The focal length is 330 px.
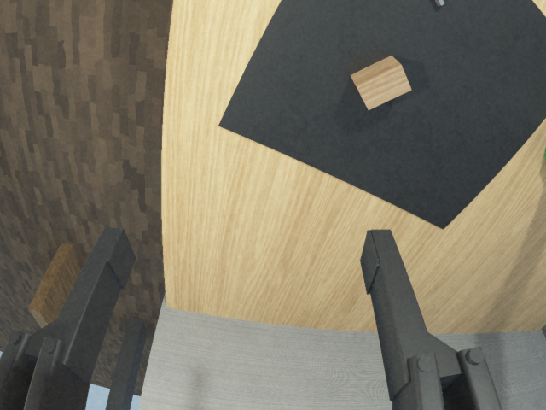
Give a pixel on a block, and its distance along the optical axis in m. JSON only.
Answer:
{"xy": [381, 82], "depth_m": 0.292}

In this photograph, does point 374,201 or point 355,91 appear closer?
point 355,91

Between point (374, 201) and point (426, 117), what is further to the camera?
point (374, 201)

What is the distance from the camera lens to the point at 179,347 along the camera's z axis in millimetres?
565

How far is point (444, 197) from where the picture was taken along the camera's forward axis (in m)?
0.422

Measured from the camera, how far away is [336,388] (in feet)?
1.846

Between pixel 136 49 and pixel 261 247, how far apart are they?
0.903 metres

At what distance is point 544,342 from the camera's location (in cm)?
71.3

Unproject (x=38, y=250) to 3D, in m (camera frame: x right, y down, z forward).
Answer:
(-1.480, 0.287, 1.732)

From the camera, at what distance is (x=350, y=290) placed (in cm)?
56.7

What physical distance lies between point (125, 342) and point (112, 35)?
1.896 metres

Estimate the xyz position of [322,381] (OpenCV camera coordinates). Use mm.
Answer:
(94, 336, 570)

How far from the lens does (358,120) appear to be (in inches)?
13.95

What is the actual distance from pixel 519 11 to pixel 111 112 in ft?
4.201

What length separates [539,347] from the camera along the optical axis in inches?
27.54

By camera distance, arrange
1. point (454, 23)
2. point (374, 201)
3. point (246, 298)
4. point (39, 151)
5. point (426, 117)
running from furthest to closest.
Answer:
point (39, 151) → point (246, 298) → point (374, 201) → point (426, 117) → point (454, 23)

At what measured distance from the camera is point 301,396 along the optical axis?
0.539 meters

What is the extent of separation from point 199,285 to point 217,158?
0.885 feet
